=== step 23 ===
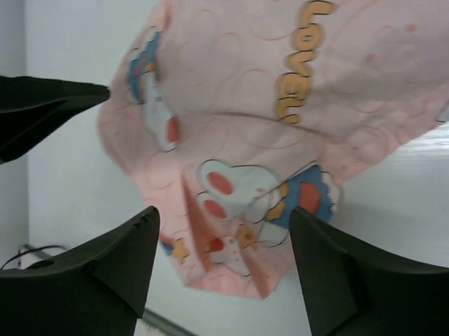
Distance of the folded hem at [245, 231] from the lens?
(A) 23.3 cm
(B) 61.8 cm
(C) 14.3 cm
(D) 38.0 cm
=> (A) 23.3 cm
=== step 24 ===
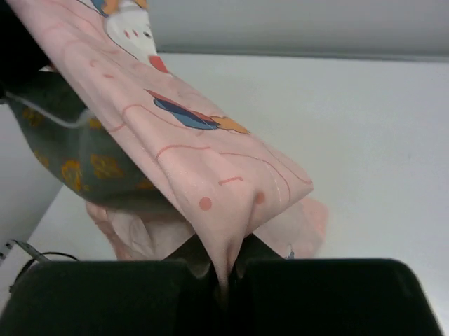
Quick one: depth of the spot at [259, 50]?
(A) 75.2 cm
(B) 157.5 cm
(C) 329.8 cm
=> (A) 75.2 cm
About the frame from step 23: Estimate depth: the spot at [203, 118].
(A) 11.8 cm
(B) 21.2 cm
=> (B) 21.2 cm
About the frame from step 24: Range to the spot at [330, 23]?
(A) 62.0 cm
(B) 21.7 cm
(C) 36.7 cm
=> (A) 62.0 cm
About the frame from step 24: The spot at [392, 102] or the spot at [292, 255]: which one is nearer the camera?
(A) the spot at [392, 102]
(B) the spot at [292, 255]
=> (B) the spot at [292, 255]
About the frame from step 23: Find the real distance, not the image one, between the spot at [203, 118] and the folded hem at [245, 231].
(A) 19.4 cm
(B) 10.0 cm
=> (B) 10.0 cm
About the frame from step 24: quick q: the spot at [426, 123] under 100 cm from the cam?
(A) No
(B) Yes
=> (B) Yes
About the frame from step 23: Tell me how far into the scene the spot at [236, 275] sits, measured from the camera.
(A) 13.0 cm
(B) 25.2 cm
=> (B) 25.2 cm
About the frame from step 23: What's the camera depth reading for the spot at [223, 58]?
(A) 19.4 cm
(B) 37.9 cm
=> (A) 19.4 cm
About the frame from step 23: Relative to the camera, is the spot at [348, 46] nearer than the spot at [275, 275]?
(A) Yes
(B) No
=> (A) Yes
